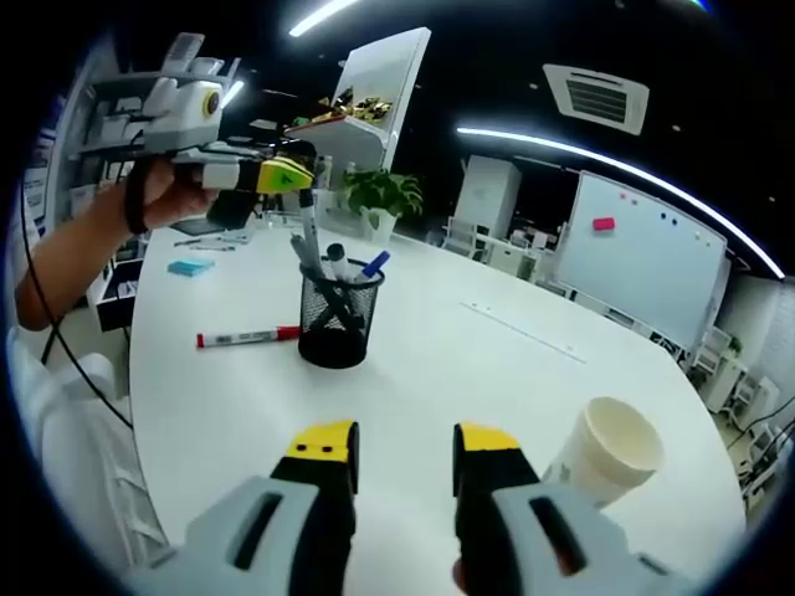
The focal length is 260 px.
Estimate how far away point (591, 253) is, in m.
1.00
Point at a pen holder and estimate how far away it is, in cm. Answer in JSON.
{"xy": [338, 309], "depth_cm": 23.7}
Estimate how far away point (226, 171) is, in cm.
15.6
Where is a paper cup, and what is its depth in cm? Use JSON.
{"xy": [605, 450], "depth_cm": 8.8}
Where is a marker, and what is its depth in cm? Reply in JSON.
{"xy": [280, 334], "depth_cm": 27.7}
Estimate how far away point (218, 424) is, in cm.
14.7
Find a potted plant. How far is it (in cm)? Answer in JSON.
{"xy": [381, 198], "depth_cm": 93.2}
